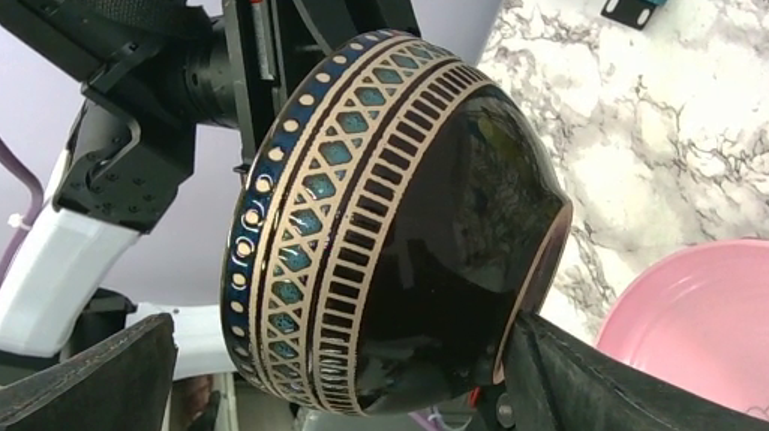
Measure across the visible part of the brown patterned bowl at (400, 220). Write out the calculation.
True size: about 9.2 cm
Opposite edges: (327, 409), (465, 64)
Apparent size = sqrt((465 - 327)^2 + (409 - 64)^2) = 372 px
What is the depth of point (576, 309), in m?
0.479
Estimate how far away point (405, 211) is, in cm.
12.3
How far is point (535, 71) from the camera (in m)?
0.573
